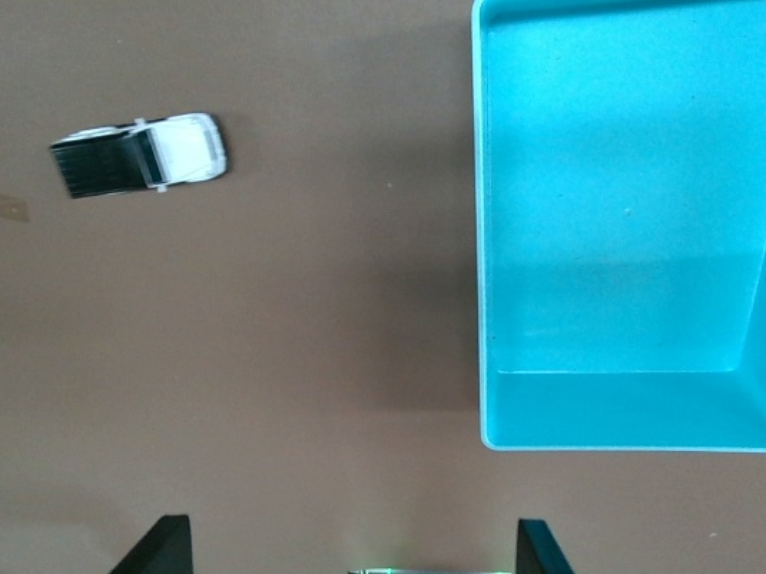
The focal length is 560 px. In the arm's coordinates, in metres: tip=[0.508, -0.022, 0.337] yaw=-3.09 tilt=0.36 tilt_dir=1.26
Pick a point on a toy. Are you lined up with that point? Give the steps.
Toy: pixel (142, 153)
Going straight down, the gripper lands at: (430, 227)
Error right in the image ≈ -0.226 m
Error up in the image ≈ 0.065 m
Image right, in the arm's axes = (cos(yaw), sin(yaw)) = (cos(-3.09), sin(-3.09)) = (-0.999, -0.052)
Image up, in the arm's axes = (-sin(yaw), cos(yaw)) = (0.052, -0.999)
Move = error right × image right + error up × image up = -0.226 × (-0.999, -0.052) + 0.065 × (0.052, -0.999) = (0.229, -0.053) m
New position = tip + move = (0.508, -0.022) + (0.229, -0.053) = (0.737, -0.075) m
Length of the move = √(0.229² + (-0.053)²) = 0.235 m
Lined up (within 0.02 m)? 0.235 ≥ 0.02, so no
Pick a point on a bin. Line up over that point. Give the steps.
Bin: pixel (623, 415)
Going straight down, the gripper lands at: (430, 227)
Error right in the image ≈ 0.164 m
Error up in the image ≈ -0.137 m
Image right, in the arm's axes = (cos(yaw), sin(yaw)) = (cos(-3.09), sin(-3.09)) = (-0.999, -0.052)
Image up, in the arm's axes = (-sin(yaw), cos(yaw)) = (0.052, -0.999)
Move = error right × image right + error up × image up = 0.164 × (-0.999, -0.052) + (-0.137) × (0.052, -0.999) = (-0.171, 0.128) m
New position = tip + move = (0.508, -0.022) + (-0.171, 0.128) = (0.337, 0.106) m
Length of the move = √((-0.171)² + 0.128²) = 0.214 m
Lined up before the move (within 0.02 m)? 0.214 ≥ 0.02, so no
